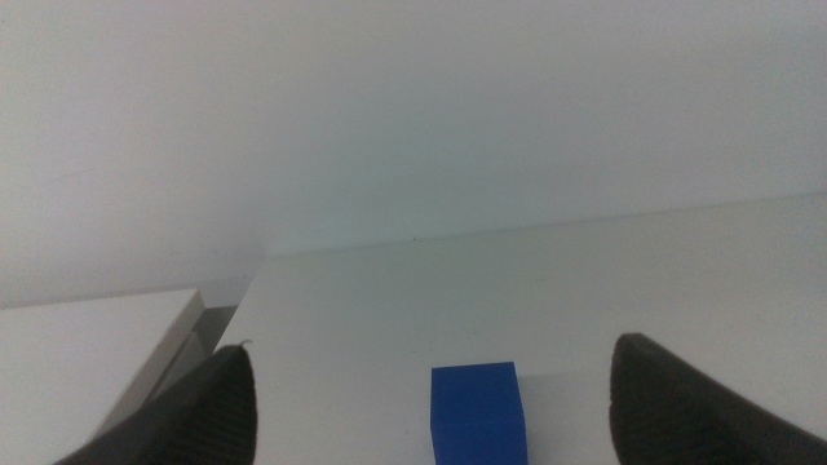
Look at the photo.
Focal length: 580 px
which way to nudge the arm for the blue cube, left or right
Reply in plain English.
That's right.

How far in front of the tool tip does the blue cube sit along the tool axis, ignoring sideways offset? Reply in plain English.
The blue cube: 15.4 centimeters.

